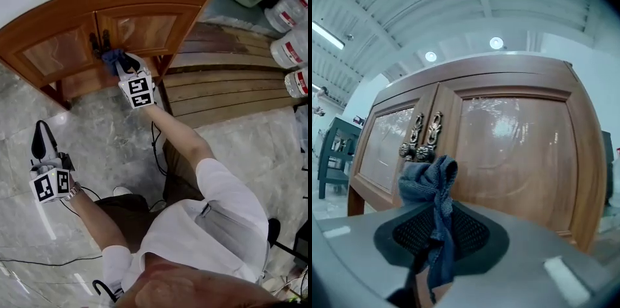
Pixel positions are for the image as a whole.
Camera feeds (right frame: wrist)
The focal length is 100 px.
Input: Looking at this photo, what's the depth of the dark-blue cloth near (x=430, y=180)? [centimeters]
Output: Depth: 9.6 centimeters.
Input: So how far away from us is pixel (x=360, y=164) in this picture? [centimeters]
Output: Estimated at 19.1 centimeters.
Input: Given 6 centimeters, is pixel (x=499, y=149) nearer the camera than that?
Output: No
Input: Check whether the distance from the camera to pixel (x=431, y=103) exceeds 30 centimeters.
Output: No
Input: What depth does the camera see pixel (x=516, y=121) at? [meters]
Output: It's 0.133 meters away.
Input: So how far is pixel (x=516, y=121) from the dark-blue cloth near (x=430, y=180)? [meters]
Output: Estimated: 0.136 meters.
